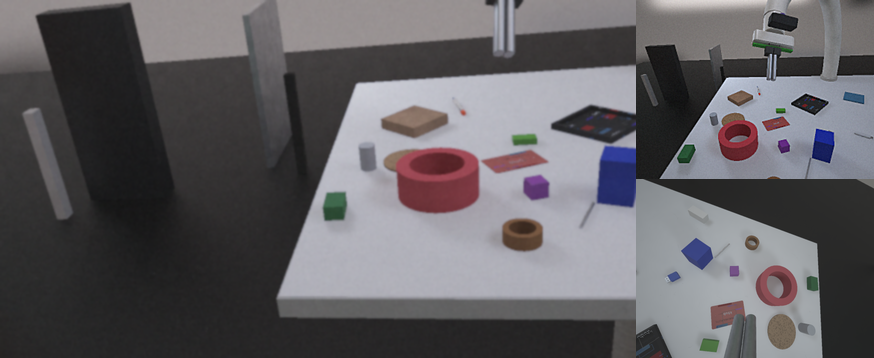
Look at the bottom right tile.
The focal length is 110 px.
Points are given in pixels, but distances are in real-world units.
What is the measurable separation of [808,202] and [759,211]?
1223 mm

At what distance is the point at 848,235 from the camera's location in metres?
2.16

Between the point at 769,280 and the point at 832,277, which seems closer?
the point at 769,280

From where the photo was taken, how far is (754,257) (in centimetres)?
35.8

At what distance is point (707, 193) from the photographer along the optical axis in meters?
1.59

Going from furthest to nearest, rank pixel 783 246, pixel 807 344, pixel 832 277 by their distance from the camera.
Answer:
pixel 832 277
pixel 783 246
pixel 807 344

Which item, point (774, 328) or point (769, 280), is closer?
point (774, 328)

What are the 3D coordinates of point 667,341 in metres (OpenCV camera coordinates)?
(-0.190, 0.158, 0.233)

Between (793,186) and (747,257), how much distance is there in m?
2.70

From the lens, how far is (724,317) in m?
0.28

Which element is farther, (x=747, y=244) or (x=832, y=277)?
(x=832, y=277)

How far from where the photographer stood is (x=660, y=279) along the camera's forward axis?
26.9 cm

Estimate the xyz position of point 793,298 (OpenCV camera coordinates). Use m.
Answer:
(0.107, 0.083, 0.290)

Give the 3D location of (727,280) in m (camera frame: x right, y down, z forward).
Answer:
(-0.082, 0.034, 0.310)

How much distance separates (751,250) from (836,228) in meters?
2.55

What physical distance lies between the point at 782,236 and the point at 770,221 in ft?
4.78

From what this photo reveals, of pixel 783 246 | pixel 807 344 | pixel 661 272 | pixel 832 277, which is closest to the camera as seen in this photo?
pixel 661 272

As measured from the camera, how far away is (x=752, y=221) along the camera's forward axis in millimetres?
411

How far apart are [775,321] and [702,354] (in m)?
0.19

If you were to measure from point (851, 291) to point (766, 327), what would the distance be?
2029 millimetres

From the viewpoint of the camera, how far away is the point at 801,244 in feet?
1.43

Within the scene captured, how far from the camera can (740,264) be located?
1.107ft

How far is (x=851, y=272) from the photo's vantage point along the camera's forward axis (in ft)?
5.90
